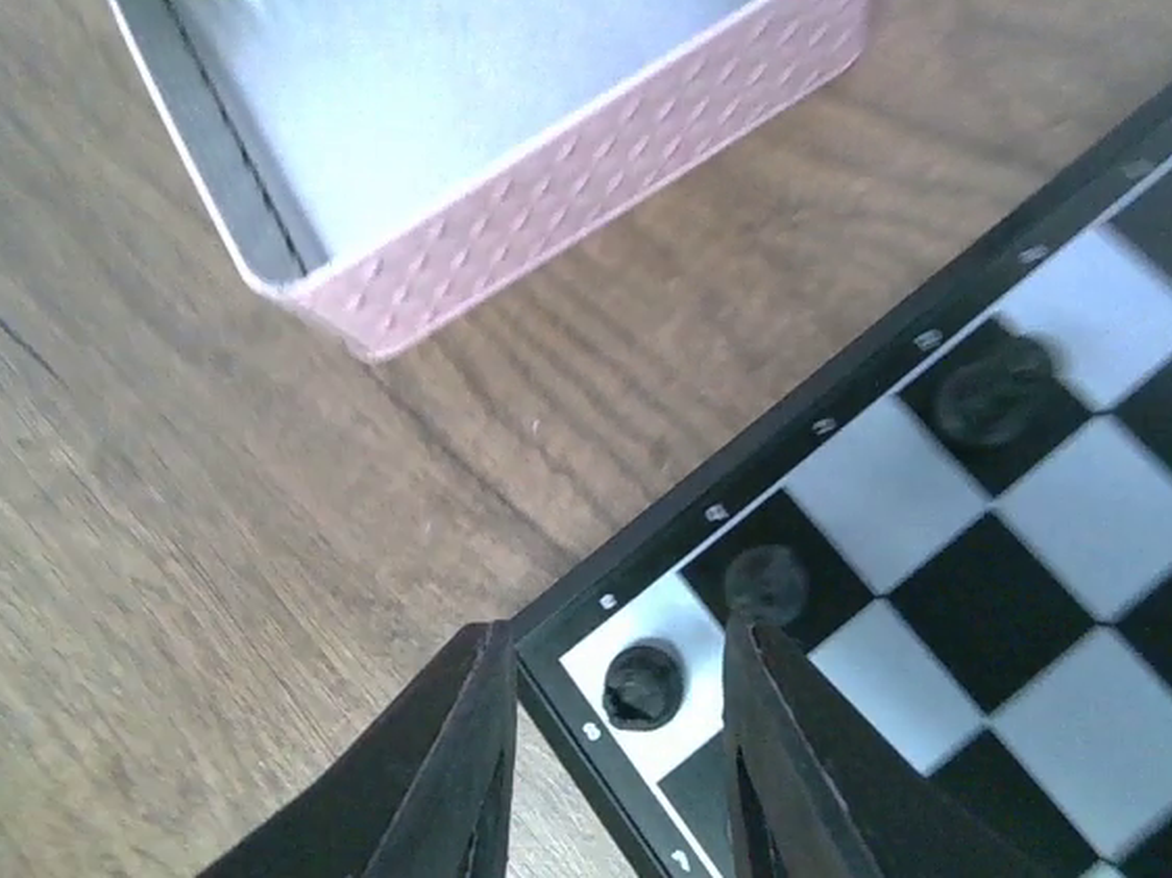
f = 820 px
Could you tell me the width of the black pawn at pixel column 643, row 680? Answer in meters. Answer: 0.017 meters.
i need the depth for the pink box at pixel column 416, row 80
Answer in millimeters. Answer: 247 millimeters.
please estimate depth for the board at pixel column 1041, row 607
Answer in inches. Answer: 6.7 inches.
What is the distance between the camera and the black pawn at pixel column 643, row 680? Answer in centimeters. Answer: 17.7 centimeters.
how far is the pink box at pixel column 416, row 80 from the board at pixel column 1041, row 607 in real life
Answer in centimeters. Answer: 21.8 centimeters.
